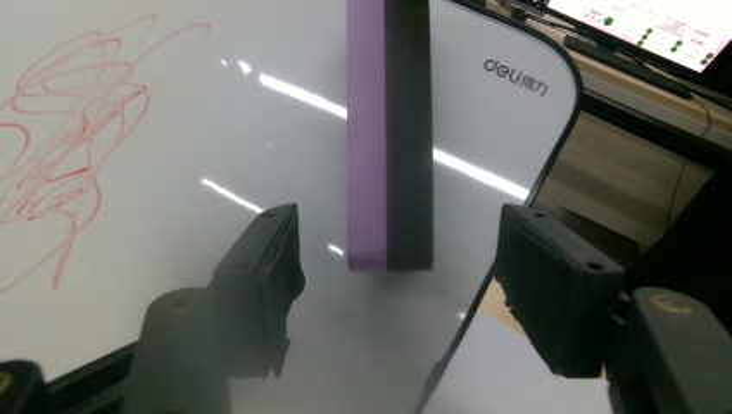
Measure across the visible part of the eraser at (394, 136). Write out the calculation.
Real span ≈ 2.7 cm
Endpoints: (347, 136), (432, 136)
Apparent span = 432 − 347 = 85 px
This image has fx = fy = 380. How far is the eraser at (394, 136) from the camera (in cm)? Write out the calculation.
Depth = focal length × real span / apparent span = 380 × 2.7 / 85 = 12.1 cm
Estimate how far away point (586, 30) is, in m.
1.39
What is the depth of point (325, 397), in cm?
16.5
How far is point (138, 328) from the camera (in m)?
0.18
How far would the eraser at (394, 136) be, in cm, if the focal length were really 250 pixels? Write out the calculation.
Depth = focal length × real span / apparent span = 250 × 2.7 / 85 = 7.9 cm
